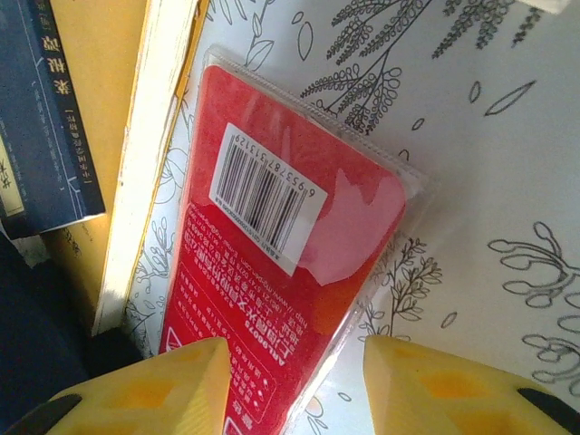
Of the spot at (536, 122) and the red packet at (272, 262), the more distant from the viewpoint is the red packet at (272, 262).
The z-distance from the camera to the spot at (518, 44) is 6.3 cm.
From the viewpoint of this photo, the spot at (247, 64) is 10.5 cm away.
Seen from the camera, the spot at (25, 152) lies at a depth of 18.1 cm.
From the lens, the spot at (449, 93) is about 7.2 cm away.
